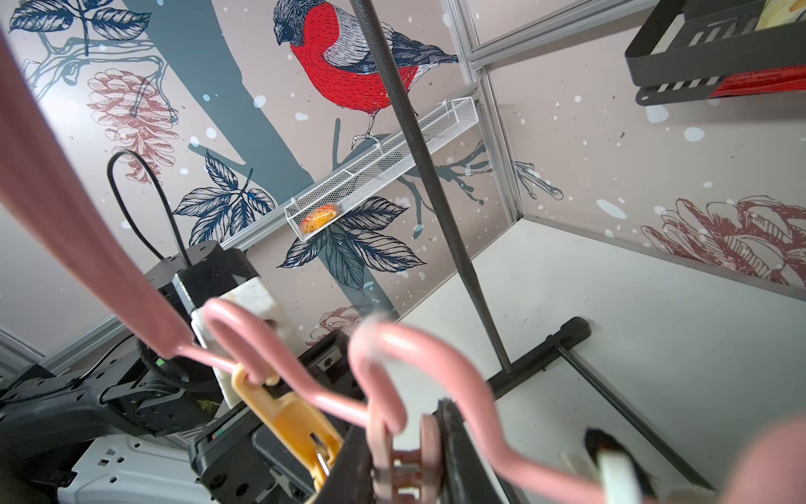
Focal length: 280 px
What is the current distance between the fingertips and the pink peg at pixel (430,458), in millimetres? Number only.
20

